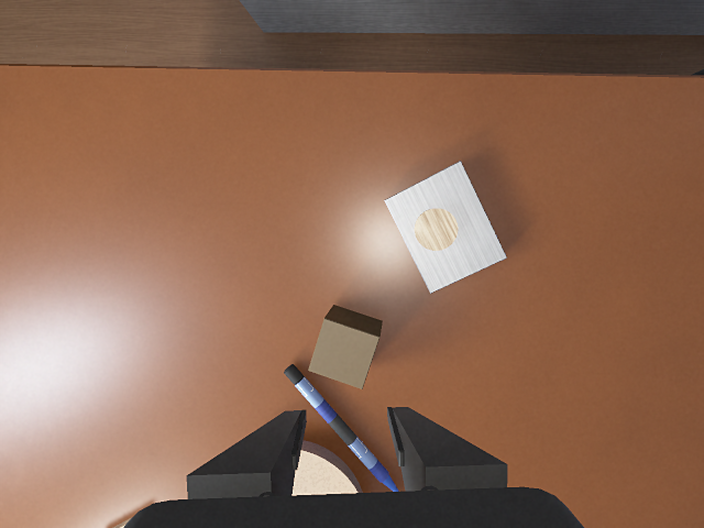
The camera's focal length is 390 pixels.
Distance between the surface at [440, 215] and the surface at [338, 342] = 0.100 metres
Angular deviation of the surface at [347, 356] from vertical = 90°
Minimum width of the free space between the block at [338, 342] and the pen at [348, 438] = 0.020 metres
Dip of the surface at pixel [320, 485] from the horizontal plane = 0°
